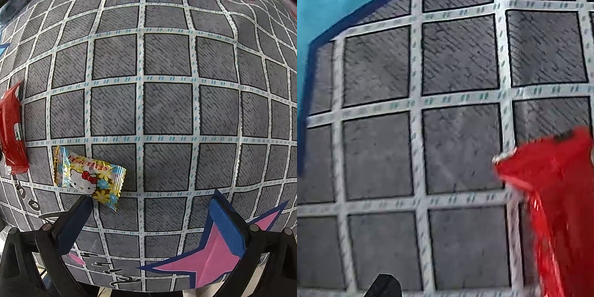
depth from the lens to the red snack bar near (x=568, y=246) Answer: 6.3 inches.
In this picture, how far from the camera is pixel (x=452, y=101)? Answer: 7.7 inches.
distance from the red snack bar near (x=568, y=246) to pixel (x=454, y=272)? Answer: 2.7 inches.
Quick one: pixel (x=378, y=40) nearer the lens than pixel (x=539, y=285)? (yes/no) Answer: No.
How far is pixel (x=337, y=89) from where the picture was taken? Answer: 8.4 inches.
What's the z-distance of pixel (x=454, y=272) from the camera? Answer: 7.4 inches.
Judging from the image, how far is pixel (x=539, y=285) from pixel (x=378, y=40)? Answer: 7.2 inches.
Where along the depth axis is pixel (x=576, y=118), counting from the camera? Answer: 7.1 inches.
